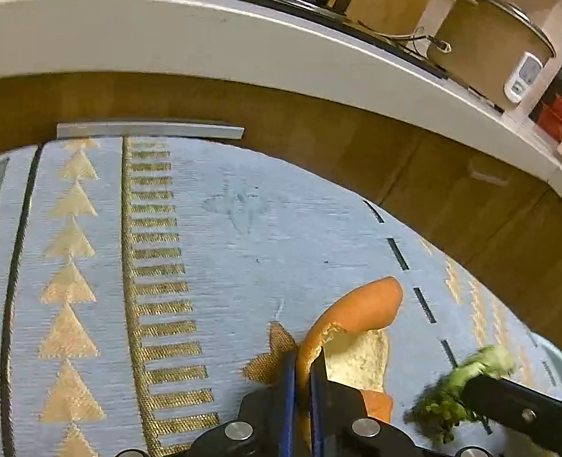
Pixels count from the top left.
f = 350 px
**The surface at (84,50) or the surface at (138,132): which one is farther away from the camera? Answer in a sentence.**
That would be the surface at (138,132).

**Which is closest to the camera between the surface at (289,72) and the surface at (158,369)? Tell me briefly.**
The surface at (158,369), by the look of it.

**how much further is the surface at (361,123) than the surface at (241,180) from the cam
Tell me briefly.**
by 9.8 centimeters

